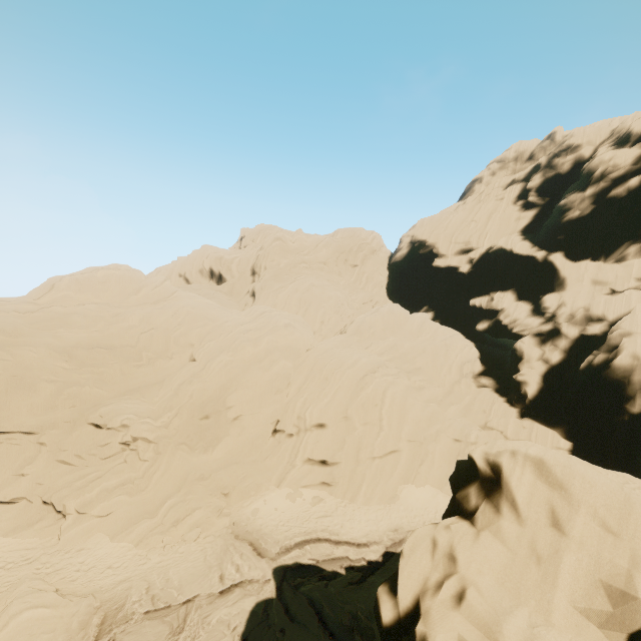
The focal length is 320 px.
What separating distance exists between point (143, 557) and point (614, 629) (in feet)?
66.0

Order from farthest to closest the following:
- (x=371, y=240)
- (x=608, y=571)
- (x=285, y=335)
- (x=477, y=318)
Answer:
(x=371, y=240), (x=477, y=318), (x=285, y=335), (x=608, y=571)

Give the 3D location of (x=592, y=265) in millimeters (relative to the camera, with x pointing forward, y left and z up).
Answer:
(28734, -24379, 4894)

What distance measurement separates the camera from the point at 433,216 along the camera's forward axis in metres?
47.3

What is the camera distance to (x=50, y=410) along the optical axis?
19906mm

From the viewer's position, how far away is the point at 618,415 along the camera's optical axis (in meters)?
24.3

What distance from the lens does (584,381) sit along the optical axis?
25188mm

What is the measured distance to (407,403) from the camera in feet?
84.8

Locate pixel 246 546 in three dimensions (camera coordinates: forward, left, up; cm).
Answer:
(1852, 425, -1305)

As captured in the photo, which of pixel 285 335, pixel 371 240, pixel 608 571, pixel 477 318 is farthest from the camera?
pixel 371 240

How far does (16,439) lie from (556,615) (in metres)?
25.4

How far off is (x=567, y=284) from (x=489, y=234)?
13.2 meters

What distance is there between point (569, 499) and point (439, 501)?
20.6m

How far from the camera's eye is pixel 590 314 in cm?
2594

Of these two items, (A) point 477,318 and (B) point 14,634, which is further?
(A) point 477,318

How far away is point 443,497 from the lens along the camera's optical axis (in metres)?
24.3

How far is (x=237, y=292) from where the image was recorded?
43.5 meters

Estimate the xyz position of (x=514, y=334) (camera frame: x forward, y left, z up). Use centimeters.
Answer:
(3095, -1872, -131)

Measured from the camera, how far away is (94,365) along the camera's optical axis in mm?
22781

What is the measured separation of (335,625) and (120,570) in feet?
35.9

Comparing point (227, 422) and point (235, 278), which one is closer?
point (227, 422)

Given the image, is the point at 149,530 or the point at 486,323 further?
the point at 486,323

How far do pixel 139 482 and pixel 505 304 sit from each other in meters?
35.5
